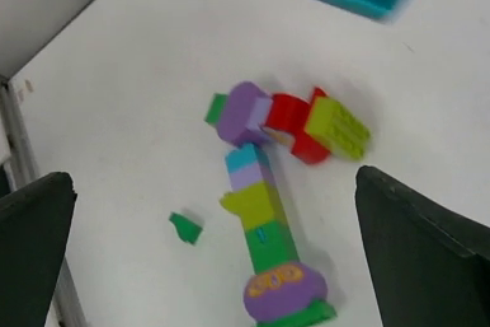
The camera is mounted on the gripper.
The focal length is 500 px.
Can I get the width of the green brick at <272, 246> (centimeters)?
3.7
I'd like the distance from the camera to the purple oval brick at <277, 293>. (Unit: centimeters)
40.0
What width must the gripper clear to close on the purple oval brick at <277, 293> (centimeters)?
3.7
Compared to 2 cm, is the yellow-green lego at <331, 125> wider?
yes
